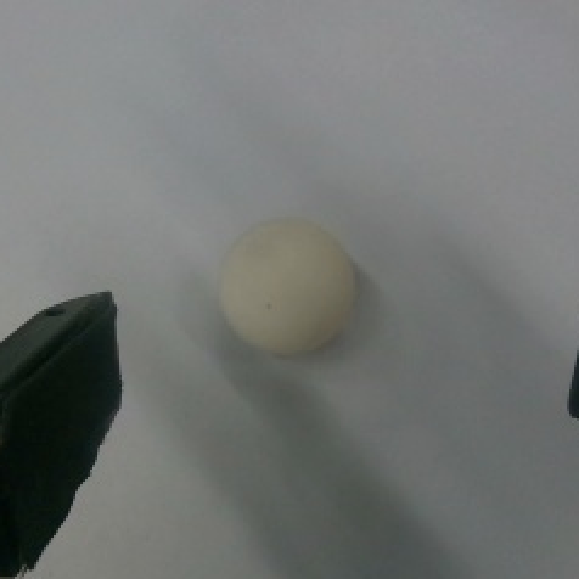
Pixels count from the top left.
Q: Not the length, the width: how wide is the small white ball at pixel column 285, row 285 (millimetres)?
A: 38
